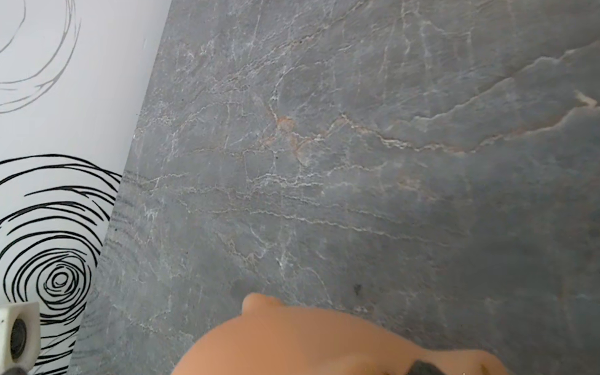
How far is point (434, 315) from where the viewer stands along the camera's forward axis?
17.7 centimetres

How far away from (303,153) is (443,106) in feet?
0.269

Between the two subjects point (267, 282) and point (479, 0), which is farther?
point (267, 282)

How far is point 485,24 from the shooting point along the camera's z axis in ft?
0.602

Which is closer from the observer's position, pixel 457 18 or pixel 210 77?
pixel 457 18

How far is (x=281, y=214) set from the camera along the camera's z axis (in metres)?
0.249

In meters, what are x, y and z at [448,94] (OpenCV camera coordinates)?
(0.061, -0.038, 0.189)

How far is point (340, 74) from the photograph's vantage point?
236mm

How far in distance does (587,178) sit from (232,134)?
0.210m

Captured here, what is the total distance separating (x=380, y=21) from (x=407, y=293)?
5.00 inches

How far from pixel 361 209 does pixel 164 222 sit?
0.685 ft

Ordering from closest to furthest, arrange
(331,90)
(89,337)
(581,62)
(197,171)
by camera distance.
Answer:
(581,62)
(331,90)
(197,171)
(89,337)

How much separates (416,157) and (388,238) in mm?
36

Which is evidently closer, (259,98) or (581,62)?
(581,62)

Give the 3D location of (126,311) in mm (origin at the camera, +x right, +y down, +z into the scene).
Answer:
(-164, 109, 374)

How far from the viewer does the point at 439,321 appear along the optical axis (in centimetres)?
17.5

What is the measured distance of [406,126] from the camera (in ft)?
0.658

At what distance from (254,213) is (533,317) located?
15.4cm

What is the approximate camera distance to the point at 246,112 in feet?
0.967

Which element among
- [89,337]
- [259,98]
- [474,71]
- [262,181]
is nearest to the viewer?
[474,71]

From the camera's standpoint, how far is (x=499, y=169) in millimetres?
170

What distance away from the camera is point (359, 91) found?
22.4 centimetres

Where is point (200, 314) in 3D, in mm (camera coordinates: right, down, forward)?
(-71, 82, 289)
